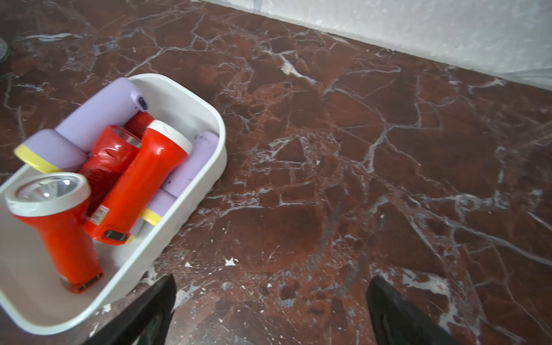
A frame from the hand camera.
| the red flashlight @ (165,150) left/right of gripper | left |
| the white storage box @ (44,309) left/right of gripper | left |
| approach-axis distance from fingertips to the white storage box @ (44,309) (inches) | 1.6 |
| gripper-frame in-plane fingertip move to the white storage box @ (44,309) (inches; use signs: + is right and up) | -8.0, -3.6 |
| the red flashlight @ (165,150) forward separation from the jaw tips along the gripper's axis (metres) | 0.125 |
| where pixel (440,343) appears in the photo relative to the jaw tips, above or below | below |
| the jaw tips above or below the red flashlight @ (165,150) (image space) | below |
